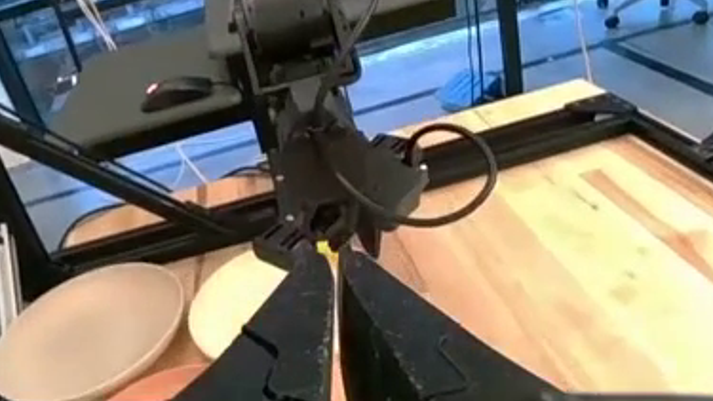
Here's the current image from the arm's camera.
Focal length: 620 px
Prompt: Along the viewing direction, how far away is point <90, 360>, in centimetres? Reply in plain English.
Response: It's roughly 58.7 cm from the lens.

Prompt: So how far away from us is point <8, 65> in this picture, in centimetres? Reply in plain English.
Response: About 335.5 cm.

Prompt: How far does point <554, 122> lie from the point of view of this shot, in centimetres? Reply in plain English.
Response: Maybe 81.3 cm.

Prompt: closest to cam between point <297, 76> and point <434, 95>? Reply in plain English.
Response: The closer one is point <297, 76>.

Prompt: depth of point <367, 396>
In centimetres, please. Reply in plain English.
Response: Roughly 8.2 cm from the viewpoint.

